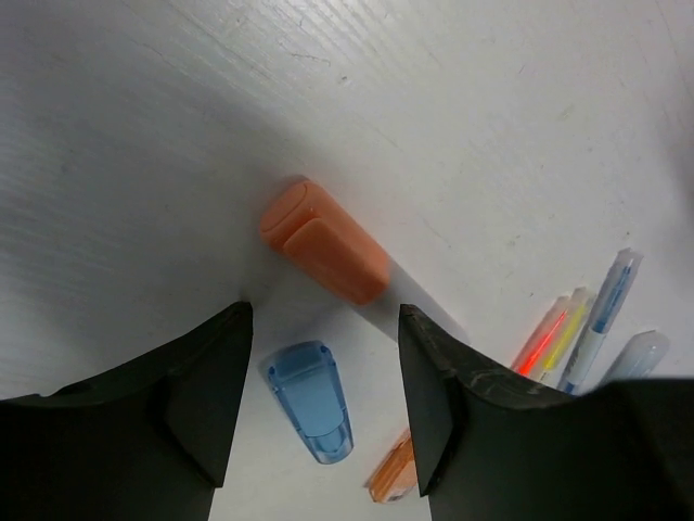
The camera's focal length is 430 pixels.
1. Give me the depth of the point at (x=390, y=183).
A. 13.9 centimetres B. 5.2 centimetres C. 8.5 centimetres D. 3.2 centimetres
A
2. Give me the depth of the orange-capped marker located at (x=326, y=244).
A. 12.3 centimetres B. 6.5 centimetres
A
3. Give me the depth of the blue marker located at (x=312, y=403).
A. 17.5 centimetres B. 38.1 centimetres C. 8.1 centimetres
A
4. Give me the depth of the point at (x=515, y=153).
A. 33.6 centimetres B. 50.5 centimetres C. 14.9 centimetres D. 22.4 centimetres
C
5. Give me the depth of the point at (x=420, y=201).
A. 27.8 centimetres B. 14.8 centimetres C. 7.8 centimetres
B
